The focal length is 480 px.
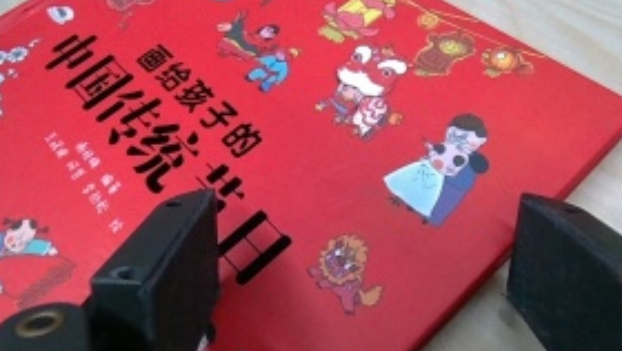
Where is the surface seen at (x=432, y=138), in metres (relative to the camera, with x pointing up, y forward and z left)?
(0.009, 0.118, -0.030)

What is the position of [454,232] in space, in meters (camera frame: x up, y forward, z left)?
(-0.012, 0.104, -0.031)

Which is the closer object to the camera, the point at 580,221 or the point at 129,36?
the point at 580,221

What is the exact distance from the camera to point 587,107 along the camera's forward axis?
0.117 meters

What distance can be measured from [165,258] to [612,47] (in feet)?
0.453

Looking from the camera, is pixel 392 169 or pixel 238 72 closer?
pixel 392 169

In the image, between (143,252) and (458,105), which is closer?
(143,252)

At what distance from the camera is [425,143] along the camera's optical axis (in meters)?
0.117

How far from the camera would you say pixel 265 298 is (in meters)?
0.102

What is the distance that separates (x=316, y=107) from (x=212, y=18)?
5.2 centimetres

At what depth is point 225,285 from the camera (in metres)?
0.105

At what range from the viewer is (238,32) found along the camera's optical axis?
14.8 cm

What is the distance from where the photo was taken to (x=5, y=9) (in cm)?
19.0

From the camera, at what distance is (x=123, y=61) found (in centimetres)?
14.8

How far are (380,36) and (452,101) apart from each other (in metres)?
0.030

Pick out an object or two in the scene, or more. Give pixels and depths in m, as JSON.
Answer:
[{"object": "cover", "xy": [181, 121], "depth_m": 0.132}]

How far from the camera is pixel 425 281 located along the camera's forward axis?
10.0cm
